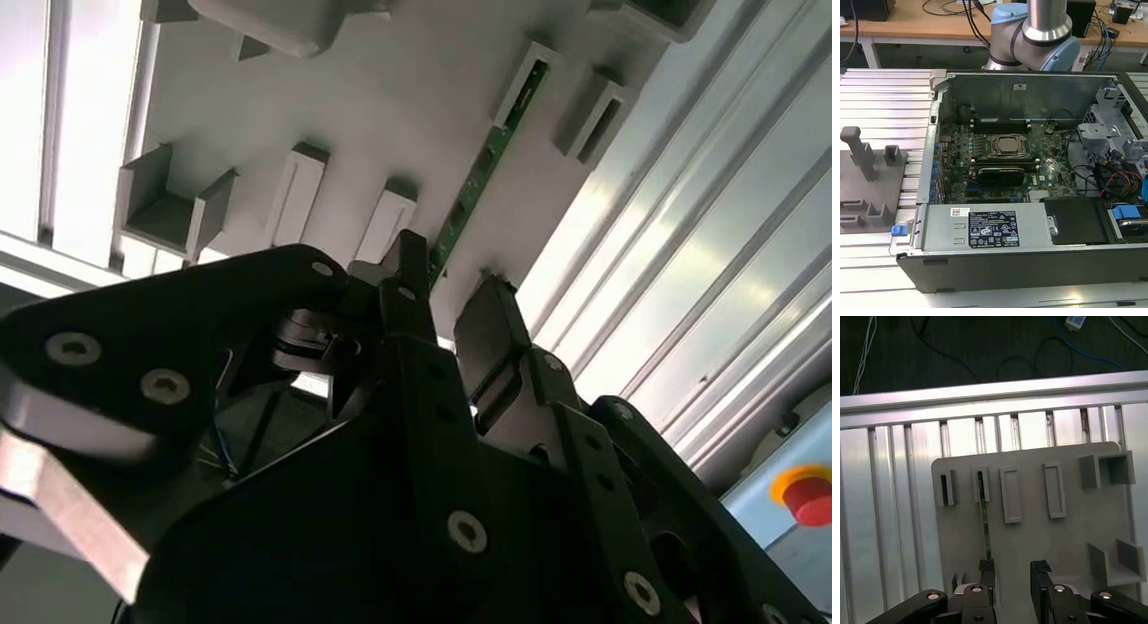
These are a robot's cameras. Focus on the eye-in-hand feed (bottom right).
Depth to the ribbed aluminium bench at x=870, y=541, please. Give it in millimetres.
about 279 millimetres
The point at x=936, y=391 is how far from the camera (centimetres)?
about 28.5 centimetres
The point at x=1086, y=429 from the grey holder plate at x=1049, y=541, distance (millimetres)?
about 133 millimetres
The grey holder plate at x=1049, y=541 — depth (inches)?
about 10.7 inches
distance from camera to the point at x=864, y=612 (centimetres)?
about 27.7 centimetres
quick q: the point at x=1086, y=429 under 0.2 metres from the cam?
no
